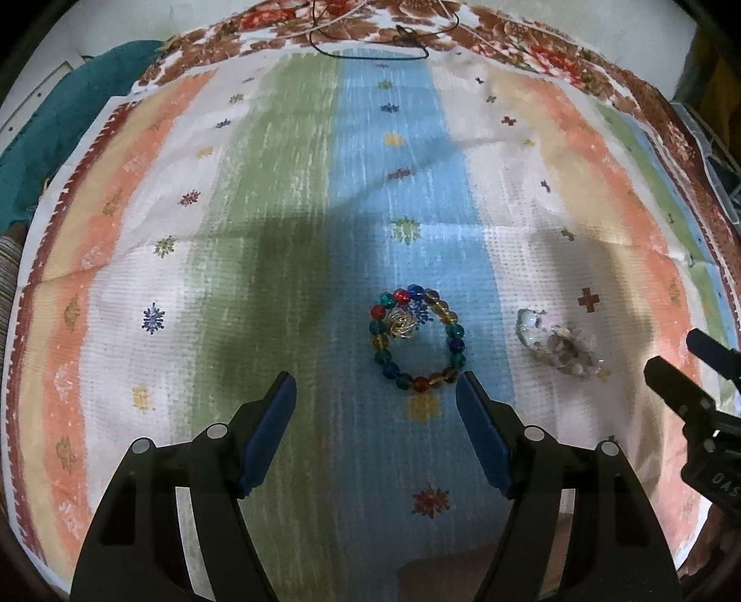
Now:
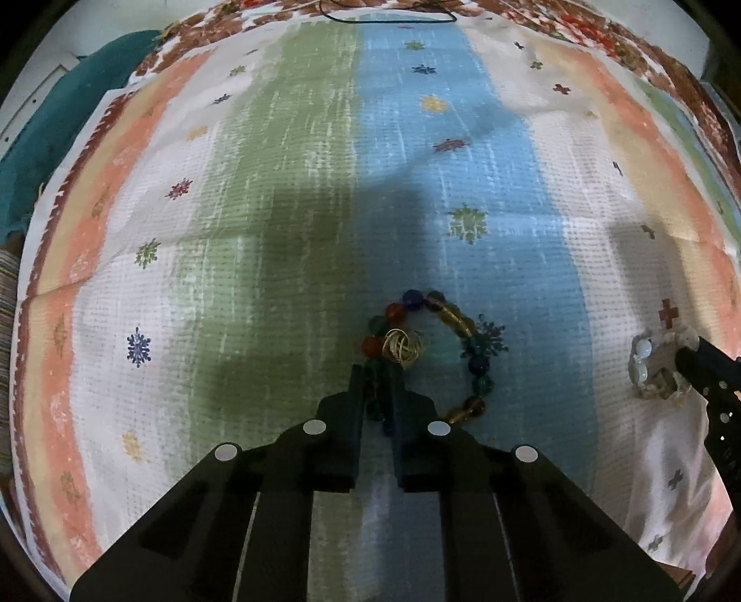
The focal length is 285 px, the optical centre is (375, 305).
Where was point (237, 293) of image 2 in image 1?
[238, 278]
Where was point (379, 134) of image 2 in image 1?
[347, 165]
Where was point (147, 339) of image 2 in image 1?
[162, 312]
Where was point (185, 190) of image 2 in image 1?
[195, 200]
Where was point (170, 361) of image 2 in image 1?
[182, 327]
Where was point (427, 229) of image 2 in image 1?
[376, 233]
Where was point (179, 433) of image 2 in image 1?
[185, 382]
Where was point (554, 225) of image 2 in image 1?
[476, 232]
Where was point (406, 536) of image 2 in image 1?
[357, 461]
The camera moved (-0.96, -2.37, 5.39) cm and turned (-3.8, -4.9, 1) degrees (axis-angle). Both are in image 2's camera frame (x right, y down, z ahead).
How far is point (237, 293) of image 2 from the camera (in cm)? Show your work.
In image 1: (238, 278)
Lens distortion: too large to triangulate
Depth by eye ≈ 12.9 cm
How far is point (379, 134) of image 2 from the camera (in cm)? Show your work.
In image 1: (347, 165)
Lens distortion: too large to triangulate
Depth by eye ≈ 15.8 cm
